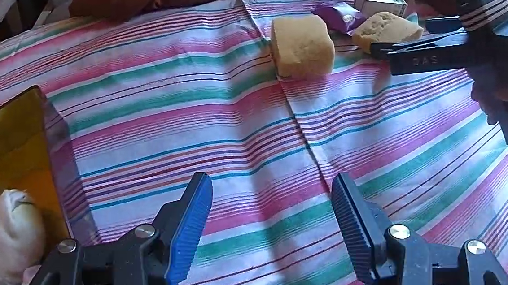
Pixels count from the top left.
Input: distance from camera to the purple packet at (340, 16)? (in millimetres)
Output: 305
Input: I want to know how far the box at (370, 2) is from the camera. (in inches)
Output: 13.1
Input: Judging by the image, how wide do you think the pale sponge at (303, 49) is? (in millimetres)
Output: 58
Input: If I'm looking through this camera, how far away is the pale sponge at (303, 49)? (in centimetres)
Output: 24.6
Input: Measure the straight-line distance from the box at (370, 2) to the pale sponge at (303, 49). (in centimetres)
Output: 15.9
